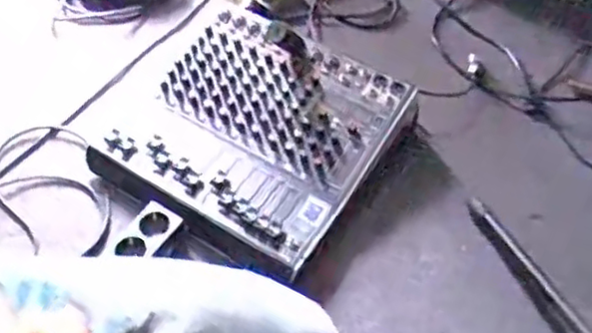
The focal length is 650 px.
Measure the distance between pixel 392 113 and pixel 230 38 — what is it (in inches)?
10.30

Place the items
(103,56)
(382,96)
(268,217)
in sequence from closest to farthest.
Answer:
(268,217) → (382,96) → (103,56)

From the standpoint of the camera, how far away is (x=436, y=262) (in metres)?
0.823

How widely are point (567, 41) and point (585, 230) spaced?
301 mm

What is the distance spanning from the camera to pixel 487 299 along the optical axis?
80.0 cm

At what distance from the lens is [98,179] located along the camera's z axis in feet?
2.800

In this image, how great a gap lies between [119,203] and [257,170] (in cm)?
18.4

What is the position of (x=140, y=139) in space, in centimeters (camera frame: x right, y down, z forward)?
(-21.0, -3.7, 86.9)

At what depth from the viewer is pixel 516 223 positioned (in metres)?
0.945

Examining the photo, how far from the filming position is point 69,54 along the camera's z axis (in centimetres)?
103.3

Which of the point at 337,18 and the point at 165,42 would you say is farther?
the point at 337,18

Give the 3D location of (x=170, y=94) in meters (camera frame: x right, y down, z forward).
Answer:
(-0.178, -0.102, 0.912)

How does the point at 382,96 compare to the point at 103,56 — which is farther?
the point at 103,56

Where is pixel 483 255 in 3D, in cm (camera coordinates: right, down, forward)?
(23.0, 11.0, 82.9)

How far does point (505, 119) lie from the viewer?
98.2cm

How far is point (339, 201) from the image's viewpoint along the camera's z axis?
0.827 m

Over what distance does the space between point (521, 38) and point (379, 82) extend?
28.9 cm

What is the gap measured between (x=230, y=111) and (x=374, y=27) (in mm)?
342

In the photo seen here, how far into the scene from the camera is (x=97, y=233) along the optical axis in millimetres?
829

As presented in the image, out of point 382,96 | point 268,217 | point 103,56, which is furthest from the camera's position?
point 103,56

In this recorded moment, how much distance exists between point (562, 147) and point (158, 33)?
2.049 ft

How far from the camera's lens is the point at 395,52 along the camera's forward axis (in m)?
1.065
